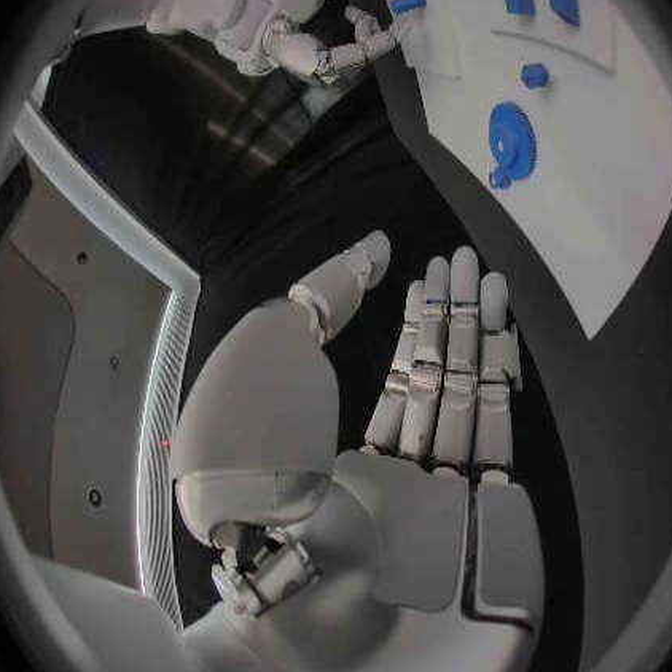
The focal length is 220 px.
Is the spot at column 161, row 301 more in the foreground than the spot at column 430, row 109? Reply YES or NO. NO
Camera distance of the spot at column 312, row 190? About 127 centimetres.
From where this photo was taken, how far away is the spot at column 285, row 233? 129 centimetres, roughly.
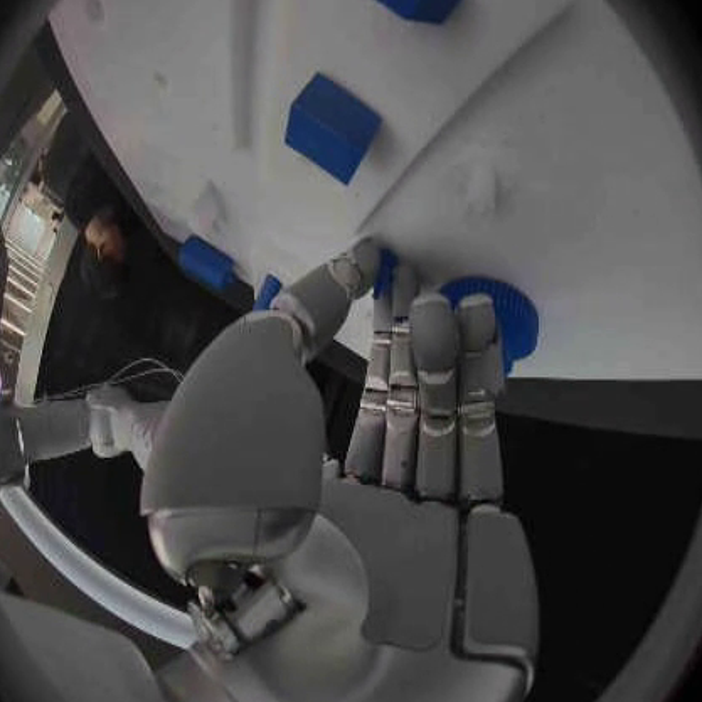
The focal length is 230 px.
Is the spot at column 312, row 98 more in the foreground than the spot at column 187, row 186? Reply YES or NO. YES
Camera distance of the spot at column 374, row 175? About 7 centimetres.
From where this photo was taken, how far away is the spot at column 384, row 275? 11 centimetres, roughly.
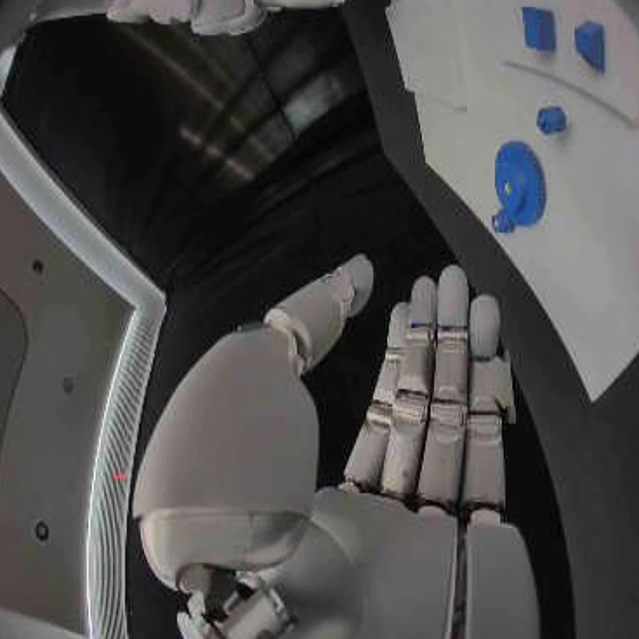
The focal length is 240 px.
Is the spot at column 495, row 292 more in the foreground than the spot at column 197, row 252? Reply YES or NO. YES
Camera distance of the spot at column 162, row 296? About 186 centimetres.
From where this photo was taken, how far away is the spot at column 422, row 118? 30 centimetres, roughly.
